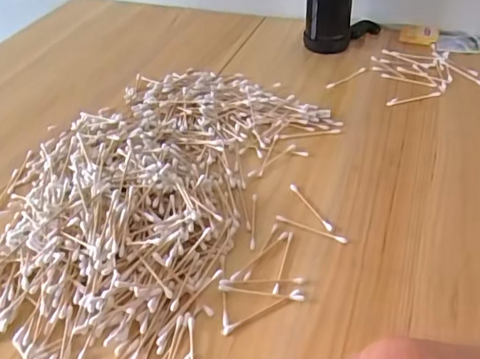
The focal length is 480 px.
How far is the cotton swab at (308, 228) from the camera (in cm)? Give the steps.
Opposite edges: (275, 216), (347, 242)
Physical size ≈ 7.2 cm
Apparent size = √((347 - 275)² + (242 - 216)²) = 77 px
Depth = focal length × physical size / apparent size = 480 × 7.2 / 77 = 44.9 cm
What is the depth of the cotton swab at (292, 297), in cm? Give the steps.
Opposite edges: (221, 331), (304, 294)
Physical size ≈ 7.4 cm
Apparent size = √((304 - 221)² + (331 - 294)²) = 91 px
Depth = focal length × physical size / apparent size = 480 × 7.4 / 91 = 39.0 cm
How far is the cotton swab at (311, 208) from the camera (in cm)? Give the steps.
Opposite edges: (290, 184), (333, 231)
Physical size ≈ 6.2 cm
Apparent size = √((333 - 290)² + (231 - 184)²) = 64 px
Depth = focal length × physical size / apparent size = 480 × 6.2 / 64 = 46.5 cm
